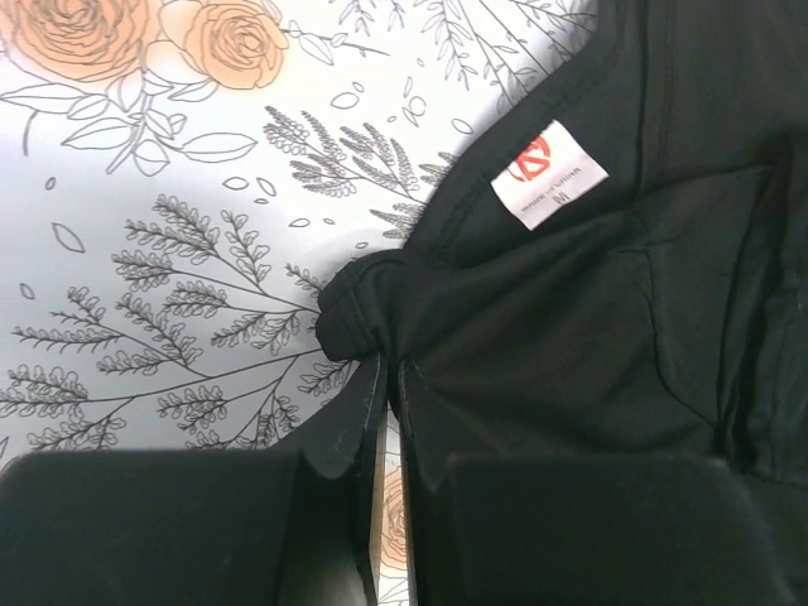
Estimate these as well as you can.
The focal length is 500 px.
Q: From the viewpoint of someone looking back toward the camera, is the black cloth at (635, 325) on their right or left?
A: Left
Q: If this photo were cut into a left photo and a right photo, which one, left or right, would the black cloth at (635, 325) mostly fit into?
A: Right
